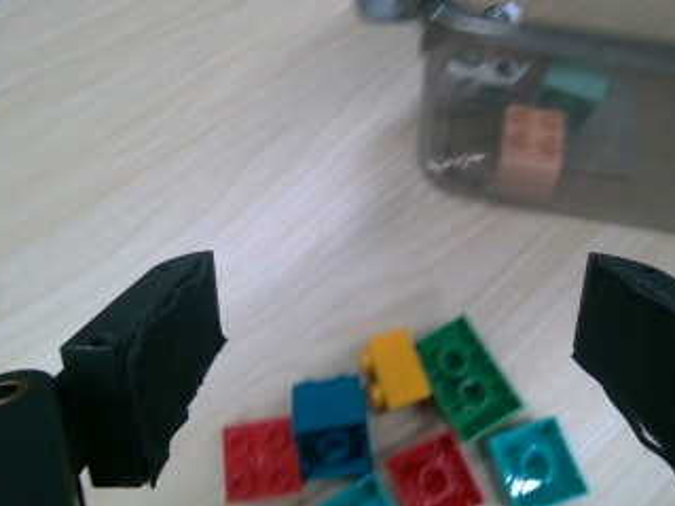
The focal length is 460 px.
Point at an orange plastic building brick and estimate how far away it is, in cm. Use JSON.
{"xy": [398, 388], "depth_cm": 19.5}
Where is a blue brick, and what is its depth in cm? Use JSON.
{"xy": [542, 481], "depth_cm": 19.1}
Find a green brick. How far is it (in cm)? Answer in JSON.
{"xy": [477, 399], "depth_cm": 20.5}
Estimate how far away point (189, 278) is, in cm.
8.7
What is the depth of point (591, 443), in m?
0.214
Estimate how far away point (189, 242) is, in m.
0.255
